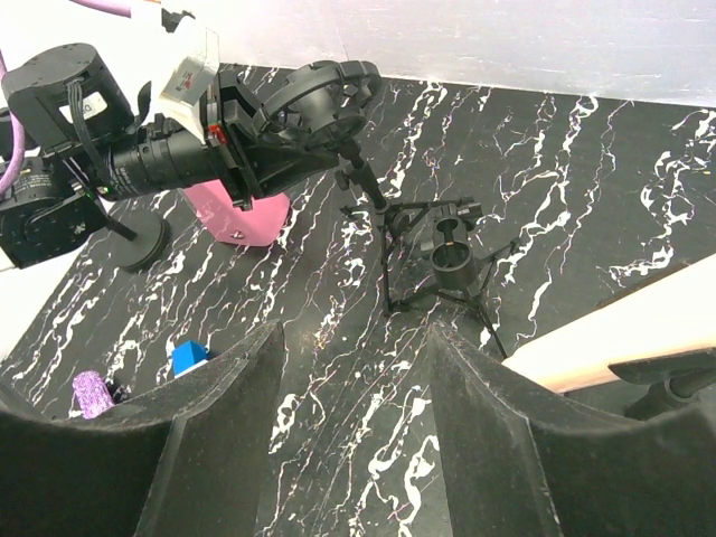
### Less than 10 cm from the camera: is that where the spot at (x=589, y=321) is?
No

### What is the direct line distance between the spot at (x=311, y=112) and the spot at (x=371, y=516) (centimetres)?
My estimate is 38.9 cm.

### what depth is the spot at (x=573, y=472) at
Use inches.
Approximately 2.0 in.

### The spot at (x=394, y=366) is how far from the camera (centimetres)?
The spot at (x=394, y=366) sits about 50.2 cm away.

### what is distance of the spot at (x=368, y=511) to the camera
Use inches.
Somewhere near 17.6 in.

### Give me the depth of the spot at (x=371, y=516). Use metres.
It's 0.444 m away.

